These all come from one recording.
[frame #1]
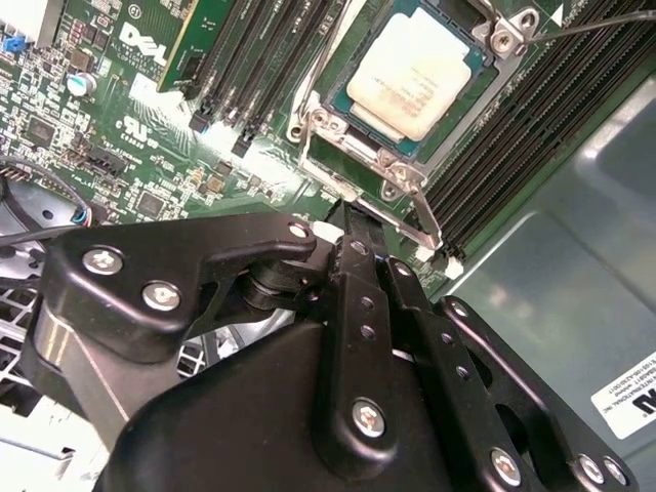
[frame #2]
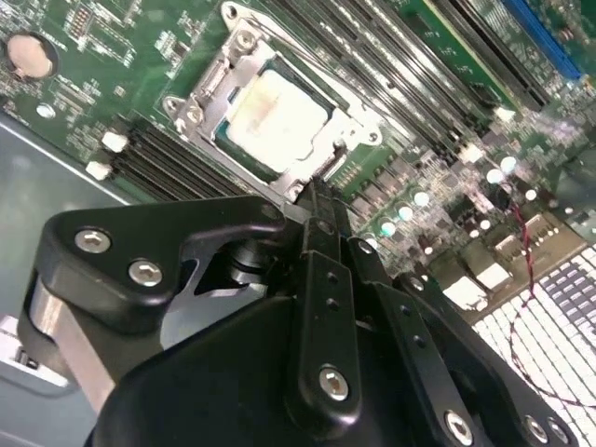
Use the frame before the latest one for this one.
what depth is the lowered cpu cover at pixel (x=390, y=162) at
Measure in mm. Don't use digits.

One hundred ninety-five millimetres

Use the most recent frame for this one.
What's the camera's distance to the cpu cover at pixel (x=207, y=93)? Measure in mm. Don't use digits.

One hundred eighty-seven millimetres

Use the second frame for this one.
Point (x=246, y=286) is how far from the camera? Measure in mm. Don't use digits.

One hundred ten millimetres

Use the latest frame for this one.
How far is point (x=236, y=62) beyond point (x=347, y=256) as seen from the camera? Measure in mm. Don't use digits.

Sixty-two millimetres

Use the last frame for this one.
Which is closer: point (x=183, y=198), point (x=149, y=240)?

Point (x=149, y=240)

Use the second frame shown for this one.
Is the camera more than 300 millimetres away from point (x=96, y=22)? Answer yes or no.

No

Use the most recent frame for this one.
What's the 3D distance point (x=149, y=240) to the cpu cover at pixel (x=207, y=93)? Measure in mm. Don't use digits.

One hundred thirty millimetres

